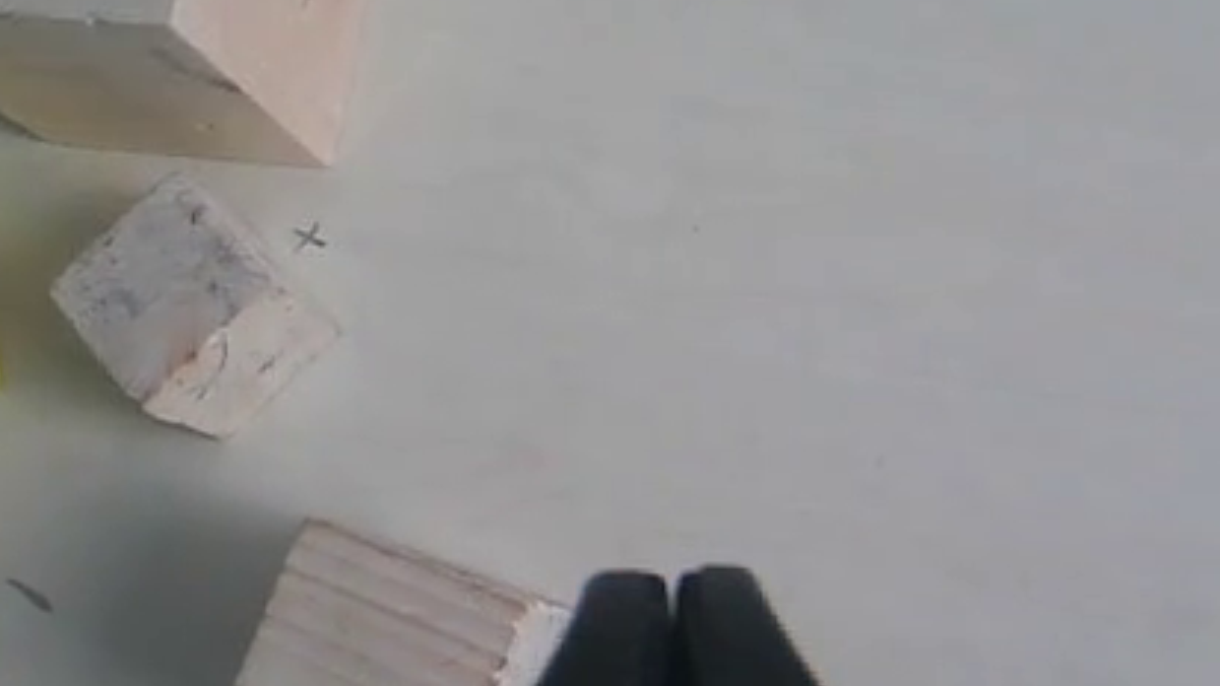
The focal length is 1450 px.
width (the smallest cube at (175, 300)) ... 5.4 centimeters
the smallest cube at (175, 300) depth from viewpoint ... 31.8 centimeters
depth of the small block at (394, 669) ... 27.7 centimeters
